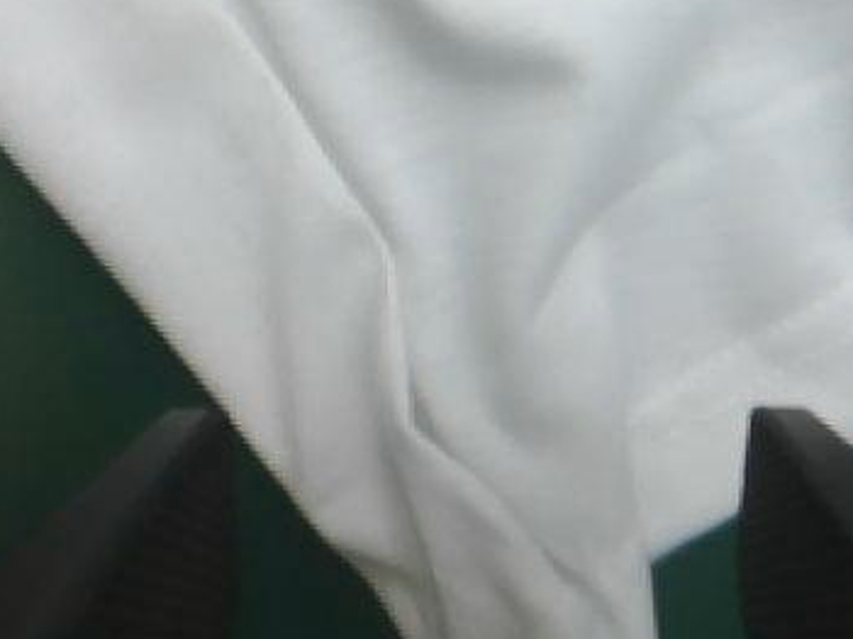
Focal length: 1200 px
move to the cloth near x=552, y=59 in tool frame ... right by 0.7 cm, up by 3.2 cm and forward by 4.7 cm
